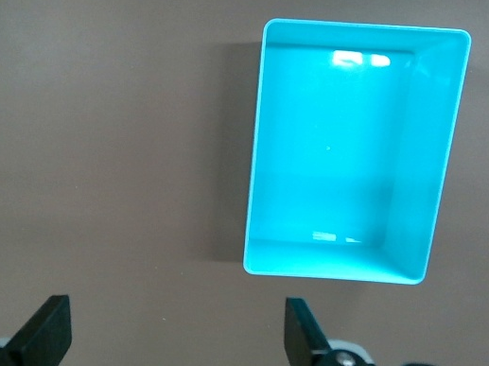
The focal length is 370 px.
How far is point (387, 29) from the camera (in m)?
0.42
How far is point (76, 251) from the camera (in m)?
0.59
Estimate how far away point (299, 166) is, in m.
0.56
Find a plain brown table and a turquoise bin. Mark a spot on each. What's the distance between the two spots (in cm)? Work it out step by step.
Plain brown table: at (71, 133), depth ~ 55.7 cm
Turquoise bin: at (353, 157), depth ~ 55.0 cm
Offset across the image ~ 42.9 cm
Depth offset = 55.7 - 55.0 = 0.7 cm
Total distance = sqrt(offset across the image**2 + depth offset**2) = sqrt(42.9**2 + 0.7**2) = 42.9 cm
